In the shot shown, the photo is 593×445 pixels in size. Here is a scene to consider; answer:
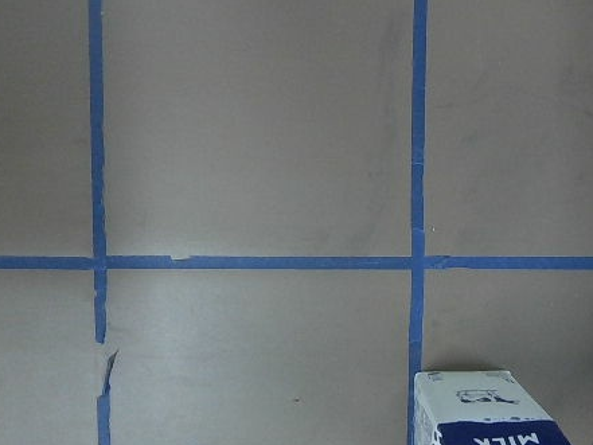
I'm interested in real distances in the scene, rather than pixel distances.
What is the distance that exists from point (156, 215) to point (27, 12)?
179mm

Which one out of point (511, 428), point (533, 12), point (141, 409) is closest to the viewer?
point (511, 428)

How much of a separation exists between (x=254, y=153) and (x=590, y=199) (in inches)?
10.26

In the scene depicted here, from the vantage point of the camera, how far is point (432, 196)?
0.475m

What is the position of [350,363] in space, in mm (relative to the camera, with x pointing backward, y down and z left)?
(-489, 111, -42)

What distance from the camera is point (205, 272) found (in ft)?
1.616

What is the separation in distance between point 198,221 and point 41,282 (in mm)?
132

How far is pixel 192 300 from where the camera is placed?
495 mm

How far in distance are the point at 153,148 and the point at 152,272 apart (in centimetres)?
9.5

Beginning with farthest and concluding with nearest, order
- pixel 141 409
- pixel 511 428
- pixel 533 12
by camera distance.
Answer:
pixel 141 409
pixel 533 12
pixel 511 428

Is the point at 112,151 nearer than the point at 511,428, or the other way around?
the point at 511,428

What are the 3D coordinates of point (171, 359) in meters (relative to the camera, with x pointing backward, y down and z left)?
(-0.500, 0.108, 0.098)

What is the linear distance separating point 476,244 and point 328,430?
189mm

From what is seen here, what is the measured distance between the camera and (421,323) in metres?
0.482

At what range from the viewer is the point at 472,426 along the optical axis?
37.1 cm

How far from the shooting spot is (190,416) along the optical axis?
502 millimetres

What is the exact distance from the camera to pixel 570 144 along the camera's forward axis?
0.463 m

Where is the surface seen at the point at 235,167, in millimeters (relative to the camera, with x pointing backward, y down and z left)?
(-485, -42, 46)

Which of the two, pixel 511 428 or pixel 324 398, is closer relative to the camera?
pixel 511 428

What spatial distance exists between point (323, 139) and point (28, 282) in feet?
0.834

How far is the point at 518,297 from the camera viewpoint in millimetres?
475

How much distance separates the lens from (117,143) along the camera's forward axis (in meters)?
0.491
